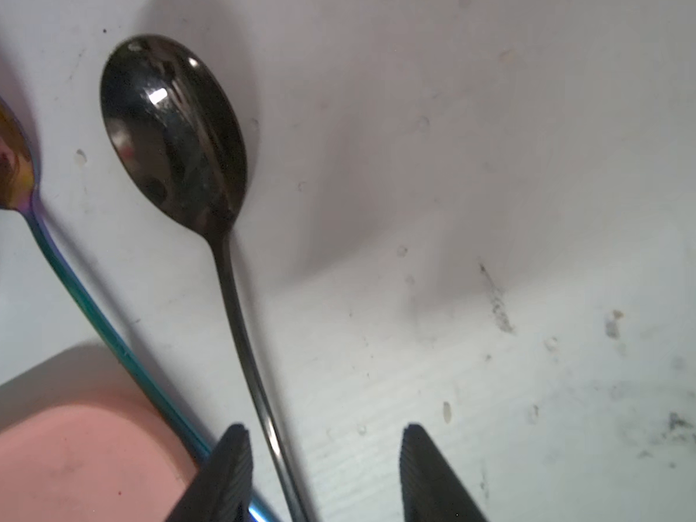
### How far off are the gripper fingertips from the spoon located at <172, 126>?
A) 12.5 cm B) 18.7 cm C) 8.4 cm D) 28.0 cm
C

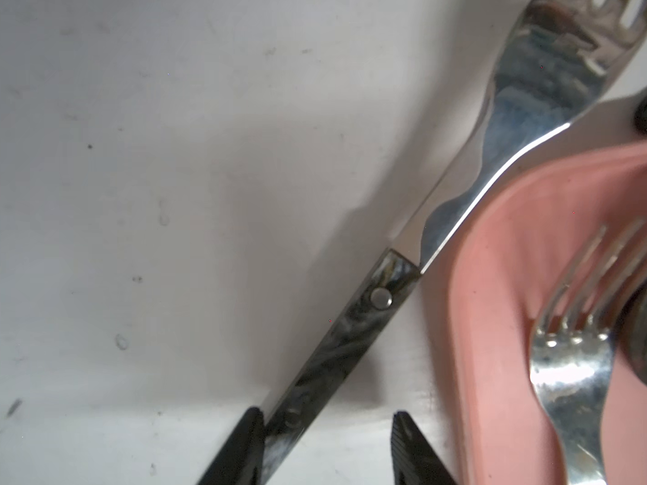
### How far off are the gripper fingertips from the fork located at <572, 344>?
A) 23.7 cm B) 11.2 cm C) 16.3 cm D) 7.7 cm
D

